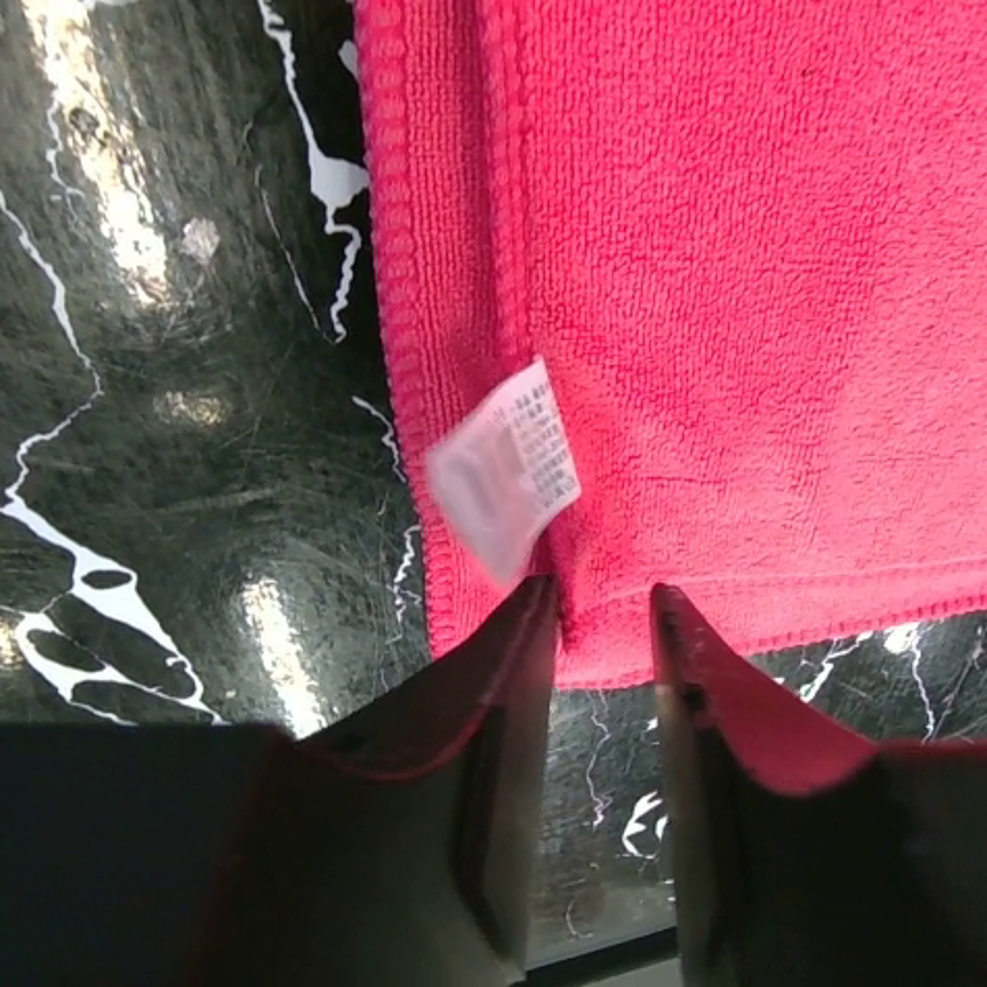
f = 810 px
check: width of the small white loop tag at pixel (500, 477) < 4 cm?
Yes.
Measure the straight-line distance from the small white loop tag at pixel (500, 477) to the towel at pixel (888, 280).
Roughly 7.7 cm.
